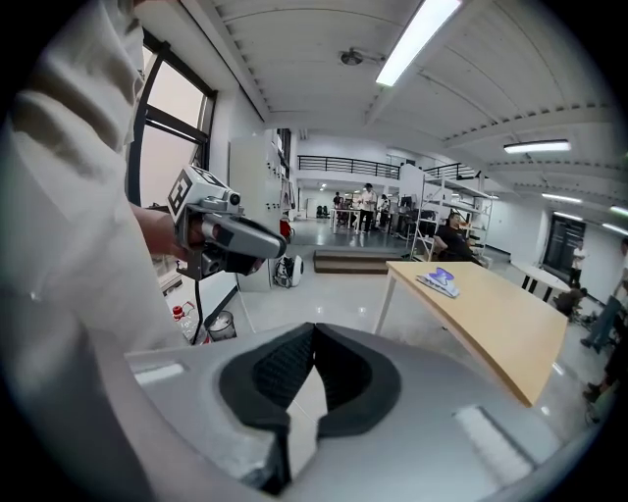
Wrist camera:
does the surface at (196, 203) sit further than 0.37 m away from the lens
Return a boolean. False
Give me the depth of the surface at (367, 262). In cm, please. 293.0 cm
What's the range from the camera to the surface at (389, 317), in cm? 153.5 cm
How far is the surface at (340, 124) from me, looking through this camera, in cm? 237.9 cm
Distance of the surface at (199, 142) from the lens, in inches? 49.2 in
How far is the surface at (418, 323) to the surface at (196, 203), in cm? 203.7 cm
